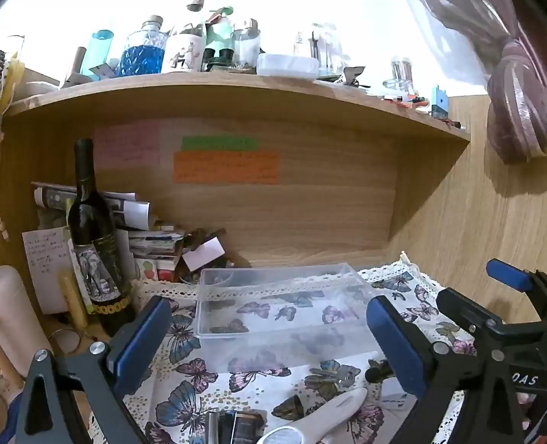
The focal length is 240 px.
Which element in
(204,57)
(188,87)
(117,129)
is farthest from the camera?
(117,129)

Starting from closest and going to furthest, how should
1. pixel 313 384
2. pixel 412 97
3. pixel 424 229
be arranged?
pixel 313 384
pixel 412 97
pixel 424 229

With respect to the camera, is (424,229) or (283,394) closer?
(283,394)

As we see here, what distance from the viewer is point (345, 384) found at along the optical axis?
232 mm

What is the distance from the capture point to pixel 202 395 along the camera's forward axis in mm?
203

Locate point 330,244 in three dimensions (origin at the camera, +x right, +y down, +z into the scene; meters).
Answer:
(0.136, 0.053, 0.544)

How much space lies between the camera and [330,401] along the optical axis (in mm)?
192

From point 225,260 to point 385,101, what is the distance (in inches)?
15.16

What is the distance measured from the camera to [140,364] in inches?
2.59

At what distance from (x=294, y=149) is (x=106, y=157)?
38.3cm

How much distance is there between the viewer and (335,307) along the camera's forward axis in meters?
0.397

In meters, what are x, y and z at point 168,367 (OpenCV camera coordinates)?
(-0.134, 0.184, 0.236)

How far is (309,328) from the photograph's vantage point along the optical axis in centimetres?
24.5

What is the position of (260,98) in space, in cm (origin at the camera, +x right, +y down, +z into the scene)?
(-1.6, -15.5, 26.7)

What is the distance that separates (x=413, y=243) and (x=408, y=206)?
0.294ft

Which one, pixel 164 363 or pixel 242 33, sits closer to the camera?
pixel 164 363

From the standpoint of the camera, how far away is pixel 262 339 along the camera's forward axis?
0.763 feet

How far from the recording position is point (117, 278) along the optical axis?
0.876 ft

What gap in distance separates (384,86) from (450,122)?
0.154 m

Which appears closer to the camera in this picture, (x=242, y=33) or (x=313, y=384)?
(x=313, y=384)

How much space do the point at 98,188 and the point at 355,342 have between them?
0.528 meters

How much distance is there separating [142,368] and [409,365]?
100 mm

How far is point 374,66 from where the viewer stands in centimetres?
44.2
